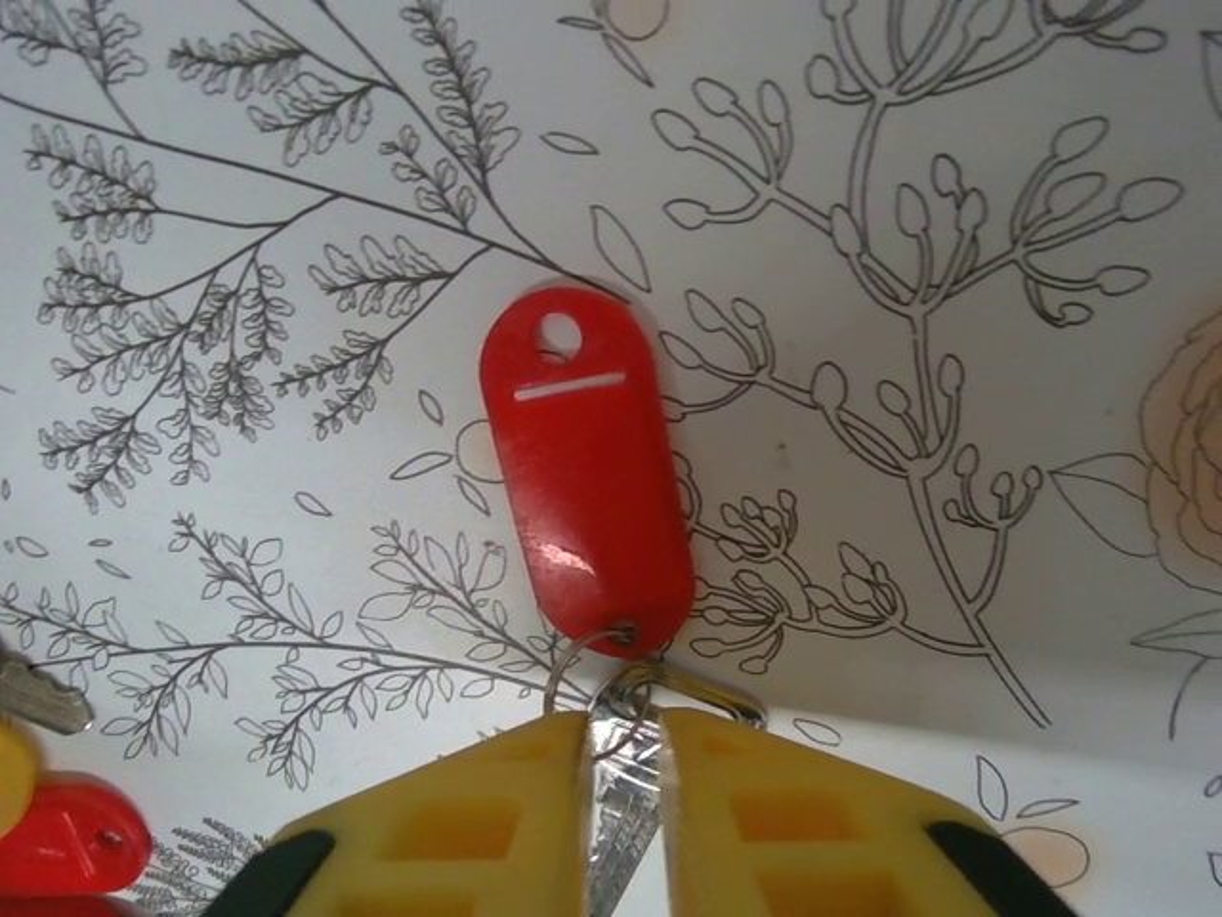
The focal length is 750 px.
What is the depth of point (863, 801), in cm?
6.6
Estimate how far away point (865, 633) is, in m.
0.097
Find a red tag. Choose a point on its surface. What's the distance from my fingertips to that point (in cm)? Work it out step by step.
Where the fingertips would meet: at (626, 742), depth ≈ 9.3 cm
Red tag: at (579, 425), depth ≈ 9.3 cm
Ahead = object depth - fingertip depth = 9.3 - 9.3 = 0.0 cm
Right of the fingertips ≈ -0.6 cm
Down from the fingertips ≈ -4.0 cm
Straight-line distance = sqrt(ahead^2 + right^2 + down^2) = sqrt(0.0^2 + (-0.6)^2 + (-4.0)^2) = 4.0 cm
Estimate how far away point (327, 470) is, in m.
0.103
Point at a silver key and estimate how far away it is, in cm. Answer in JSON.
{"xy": [35, 698], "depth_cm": 12.3}
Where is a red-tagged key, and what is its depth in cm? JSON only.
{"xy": [83, 841], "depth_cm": 12.9}
